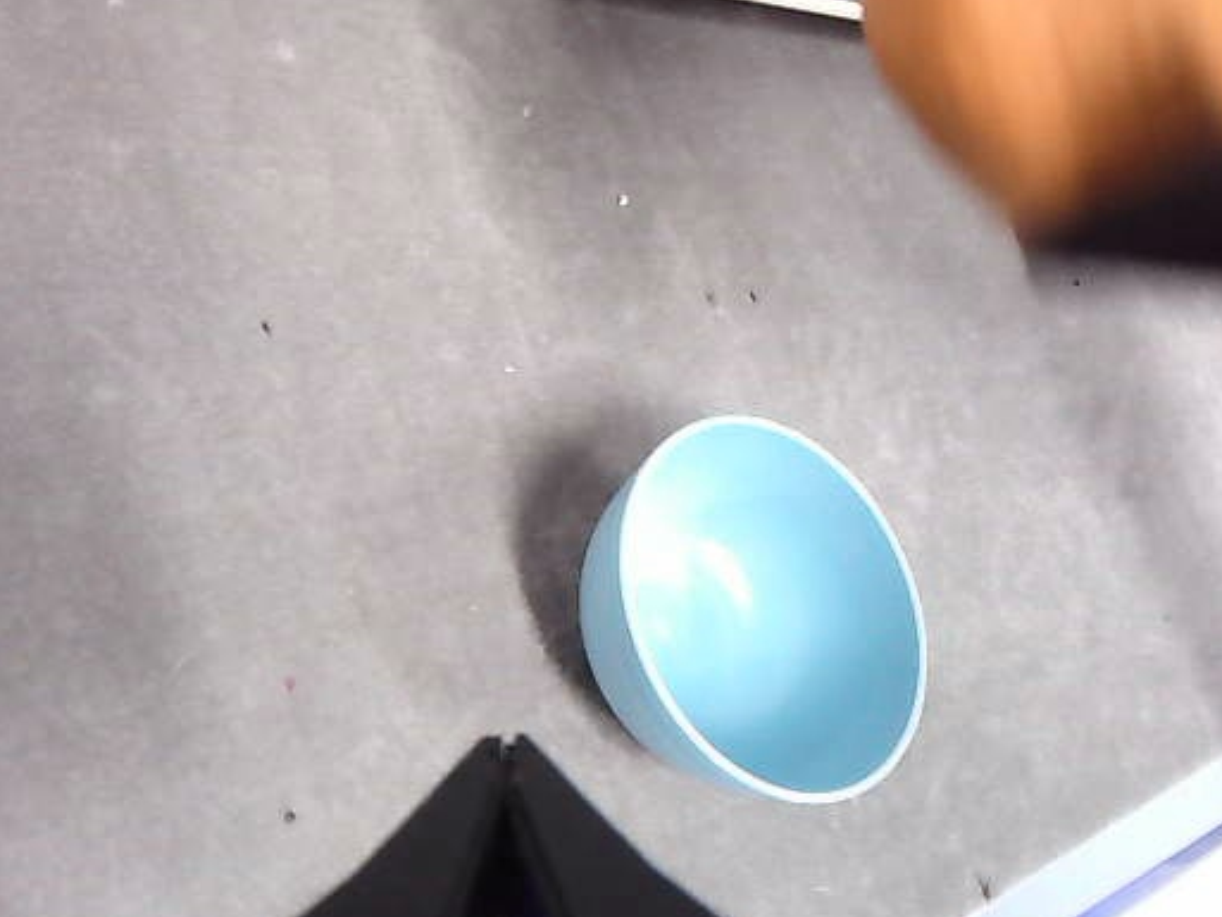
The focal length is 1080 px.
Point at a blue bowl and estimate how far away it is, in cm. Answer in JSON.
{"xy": [753, 625], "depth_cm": 38.3}
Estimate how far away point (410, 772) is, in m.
0.314
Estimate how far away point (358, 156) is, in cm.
37.5
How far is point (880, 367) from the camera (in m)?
0.479
